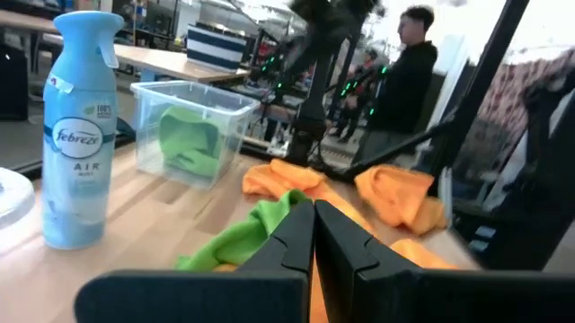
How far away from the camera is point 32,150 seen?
227.6 cm

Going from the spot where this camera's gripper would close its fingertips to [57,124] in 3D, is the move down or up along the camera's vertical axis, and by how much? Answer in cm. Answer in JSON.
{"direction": "up", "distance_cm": 5.6}

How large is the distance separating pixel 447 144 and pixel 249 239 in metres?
0.591

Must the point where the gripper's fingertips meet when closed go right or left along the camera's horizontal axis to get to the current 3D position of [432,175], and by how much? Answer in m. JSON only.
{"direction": "right", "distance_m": 0.355}

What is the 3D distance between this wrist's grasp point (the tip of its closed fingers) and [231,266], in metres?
0.242

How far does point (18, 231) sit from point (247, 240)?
25.0 centimetres

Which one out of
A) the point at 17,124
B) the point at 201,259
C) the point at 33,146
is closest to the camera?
the point at 201,259

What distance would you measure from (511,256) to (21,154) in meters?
2.996

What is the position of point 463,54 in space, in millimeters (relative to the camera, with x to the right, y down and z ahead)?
(2142, -1361, 3562)

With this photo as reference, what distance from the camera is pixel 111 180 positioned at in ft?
1.531

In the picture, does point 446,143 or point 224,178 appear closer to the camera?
point 224,178

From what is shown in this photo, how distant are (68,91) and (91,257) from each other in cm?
17.5

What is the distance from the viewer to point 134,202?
428 mm

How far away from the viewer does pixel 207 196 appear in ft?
1.660

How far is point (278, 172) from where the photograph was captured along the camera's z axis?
638 millimetres

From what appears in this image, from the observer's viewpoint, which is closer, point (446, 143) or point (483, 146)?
point (446, 143)

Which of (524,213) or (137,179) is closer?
(137,179)

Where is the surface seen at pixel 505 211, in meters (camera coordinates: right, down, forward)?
(0.605, 0.132, 0.808)

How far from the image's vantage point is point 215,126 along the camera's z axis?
48.1 cm

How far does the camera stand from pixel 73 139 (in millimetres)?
270

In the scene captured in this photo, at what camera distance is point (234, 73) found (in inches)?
86.18

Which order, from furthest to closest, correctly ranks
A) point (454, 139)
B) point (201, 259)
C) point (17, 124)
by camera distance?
1. point (17, 124)
2. point (454, 139)
3. point (201, 259)

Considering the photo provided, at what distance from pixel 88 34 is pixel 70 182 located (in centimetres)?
14.1

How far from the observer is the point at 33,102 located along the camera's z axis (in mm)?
3159

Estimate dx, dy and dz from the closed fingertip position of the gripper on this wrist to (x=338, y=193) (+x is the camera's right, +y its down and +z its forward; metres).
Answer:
(0.104, 0.050, 0.578)

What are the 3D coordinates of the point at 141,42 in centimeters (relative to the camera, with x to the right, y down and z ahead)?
(-232.5, -191.1, 452.8)

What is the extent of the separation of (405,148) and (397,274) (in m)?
0.742
